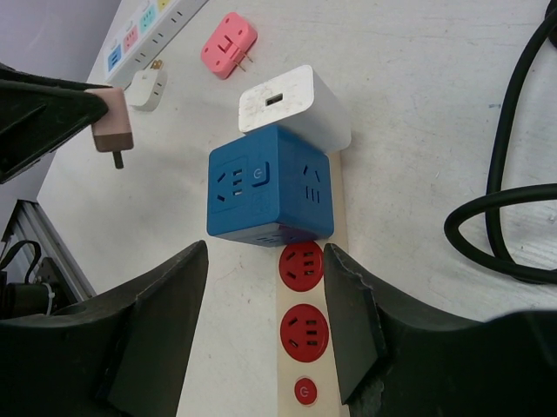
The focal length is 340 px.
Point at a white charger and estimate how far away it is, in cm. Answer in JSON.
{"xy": [294, 100], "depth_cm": 19.7}
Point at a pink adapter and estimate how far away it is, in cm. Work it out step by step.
Location: (232, 38)
Edges: (213, 72), (249, 24)
Size in pixels = √((249 - 213)² + (72 - 24)²) = 60 px
Real size ≈ 6.2 cm
Depth = focal length × real size / size in pixels = 340 × 6.2 / 60 = 35.1 cm
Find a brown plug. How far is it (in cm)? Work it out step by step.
Location: (113, 136)
Edges: (104, 88), (118, 168)
Size in pixels = √((118 - 104)² + (168 - 88)²) = 81 px
Real size ≈ 6.0 cm
Depth = focal length × real size / size in pixels = 340 × 6.0 / 81 = 25.2 cm
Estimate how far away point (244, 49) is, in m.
0.369
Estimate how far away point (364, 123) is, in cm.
26.7
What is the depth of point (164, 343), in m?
0.096
